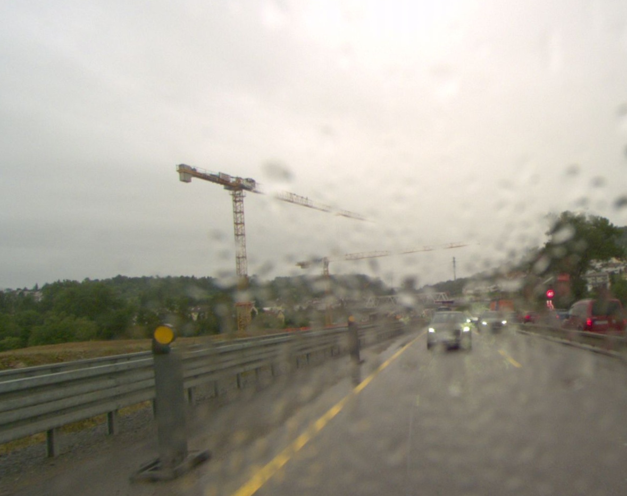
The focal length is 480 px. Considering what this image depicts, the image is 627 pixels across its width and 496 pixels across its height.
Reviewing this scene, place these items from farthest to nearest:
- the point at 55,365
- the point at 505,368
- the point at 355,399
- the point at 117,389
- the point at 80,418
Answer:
the point at 55,365, the point at 505,368, the point at 355,399, the point at 117,389, the point at 80,418

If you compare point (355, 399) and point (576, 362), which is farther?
point (576, 362)

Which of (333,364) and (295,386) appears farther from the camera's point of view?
(333,364)

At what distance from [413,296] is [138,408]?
40.8m

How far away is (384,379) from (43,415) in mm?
7136

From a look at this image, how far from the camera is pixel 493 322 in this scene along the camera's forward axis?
30620 millimetres

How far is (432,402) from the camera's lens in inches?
320

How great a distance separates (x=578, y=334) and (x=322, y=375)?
31.3 ft

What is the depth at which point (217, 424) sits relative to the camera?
26.3 feet

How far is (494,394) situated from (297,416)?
3640 mm

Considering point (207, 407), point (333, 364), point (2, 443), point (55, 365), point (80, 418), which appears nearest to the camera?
point (2, 443)

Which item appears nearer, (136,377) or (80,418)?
(80,418)

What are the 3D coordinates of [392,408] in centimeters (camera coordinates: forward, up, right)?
(796, -273, 138)

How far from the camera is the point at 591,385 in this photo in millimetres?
8377

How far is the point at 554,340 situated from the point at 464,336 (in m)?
4.52

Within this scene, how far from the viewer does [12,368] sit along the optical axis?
630 inches

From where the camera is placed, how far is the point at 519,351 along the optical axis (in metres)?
16.2

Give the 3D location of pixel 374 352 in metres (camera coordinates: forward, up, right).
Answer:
(19.68, -4.29, 2.67)

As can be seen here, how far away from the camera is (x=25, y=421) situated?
19.8 feet

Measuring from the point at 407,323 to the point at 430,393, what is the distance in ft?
105

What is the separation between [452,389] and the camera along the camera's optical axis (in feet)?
30.2

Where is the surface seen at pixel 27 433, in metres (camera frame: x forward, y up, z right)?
(6.11, -2.08, -2.97)

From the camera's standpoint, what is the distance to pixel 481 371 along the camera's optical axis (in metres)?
11.6
